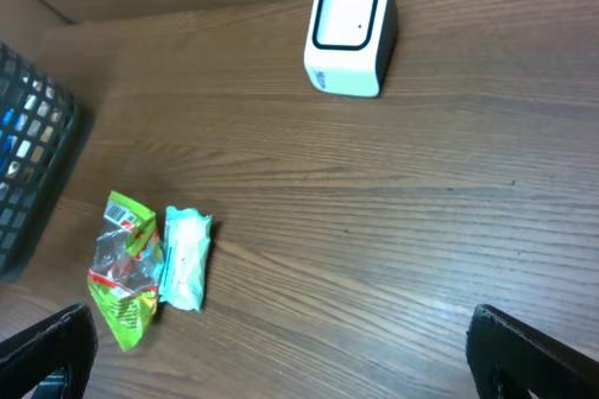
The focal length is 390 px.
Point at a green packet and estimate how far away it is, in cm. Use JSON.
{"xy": [125, 270], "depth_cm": 47.9}
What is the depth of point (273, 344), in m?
0.421
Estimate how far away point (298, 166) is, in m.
0.481
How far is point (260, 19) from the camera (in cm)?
60.1
